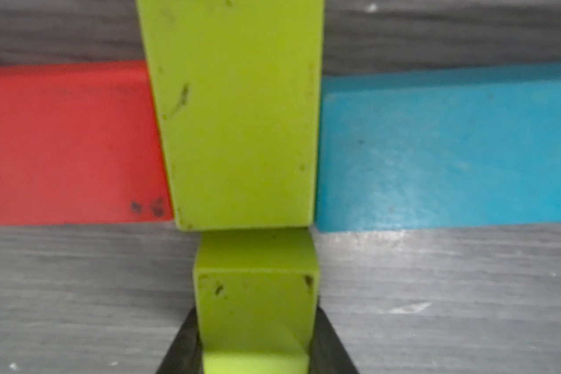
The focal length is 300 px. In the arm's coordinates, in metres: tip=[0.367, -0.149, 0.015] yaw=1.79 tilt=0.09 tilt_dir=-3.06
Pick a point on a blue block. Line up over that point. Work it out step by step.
Blue block: at (461, 152)
Where the gripper would land: (250, 327)
Gap right in the picture ≈ 0.041 m
Gap up in the picture ≈ 0.063 m
Picture right, in the arm's axes = (cos(yaw), sin(yaw)) = (cos(1.79), sin(1.79)) = (-0.217, 0.976)
Picture up, in the arm's axes = (-sin(yaw), cos(yaw)) = (-0.976, -0.217)
Move = gap right × picture right + gap up × picture up = 0.041 × (-0.217, 0.976) + 0.063 × (-0.976, -0.217) = (-0.070, 0.026) m
Goal = tip + move = (0.367, -0.149) + (-0.070, 0.026) = (0.297, -0.123) m
Distance to move = √((-0.070)² + 0.026²) = 0.075 m
Already lined up (within 0.02 m)? 0.075 ≥ 0.02, so no
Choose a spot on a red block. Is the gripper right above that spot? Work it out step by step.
Red block: at (3, 143)
Where the gripper would land: (250, 327)
Gap right in the picture ≈ -0.048 m
Gap up in the picture ≈ 0.064 m
Picture right, in the arm's axes = (cos(yaw), sin(yaw)) = (cos(1.79), sin(1.79)) = (-0.217, 0.976)
Picture up, in the arm's axes = (-sin(yaw), cos(yaw)) = (-0.976, -0.217)
Move = gap right × picture right + gap up × picture up = -0.048 × (-0.217, 0.976) + 0.064 × (-0.976, -0.217) = (-0.052, -0.061) m
Goal = tip + move = (0.367, -0.149) + (-0.052, -0.061) = (0.315, -0.210) m
Distance to move = √((-0.052)² + (-0.061)²) = 0.080 m
Lined up (within 0.02 m)? 0.080 ≥ 0.02, so no
